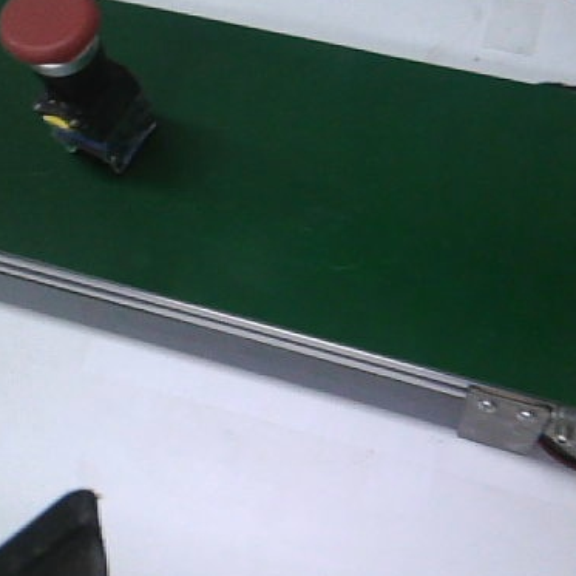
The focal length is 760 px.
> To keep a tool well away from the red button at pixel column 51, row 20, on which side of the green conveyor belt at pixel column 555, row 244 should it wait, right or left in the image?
right
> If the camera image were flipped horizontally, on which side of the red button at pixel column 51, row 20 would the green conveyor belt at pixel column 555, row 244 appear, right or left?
left
